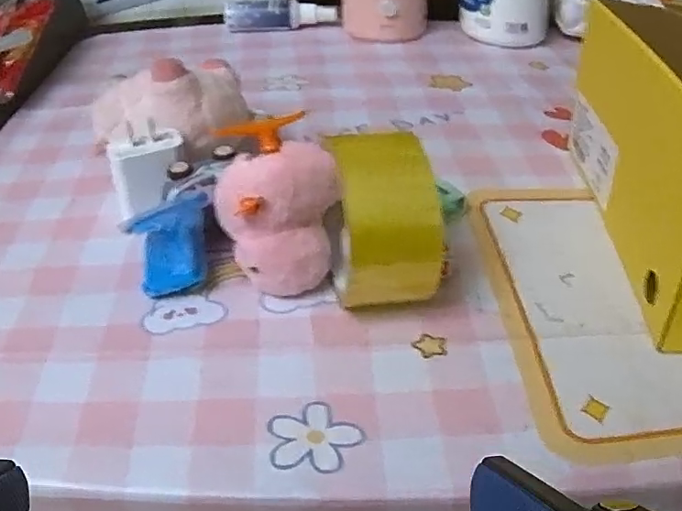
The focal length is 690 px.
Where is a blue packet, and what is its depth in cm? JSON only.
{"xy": [172, 255], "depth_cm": 35.6}
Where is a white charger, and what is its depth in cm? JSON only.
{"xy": [145, 168], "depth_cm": 39.7}
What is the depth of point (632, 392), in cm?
28.8
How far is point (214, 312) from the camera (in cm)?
35.5
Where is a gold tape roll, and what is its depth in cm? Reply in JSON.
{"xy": [388, 218], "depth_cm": 29.3}
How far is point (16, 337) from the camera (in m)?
0.352
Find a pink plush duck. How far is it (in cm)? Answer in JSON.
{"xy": [278, 218], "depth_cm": 33.0}
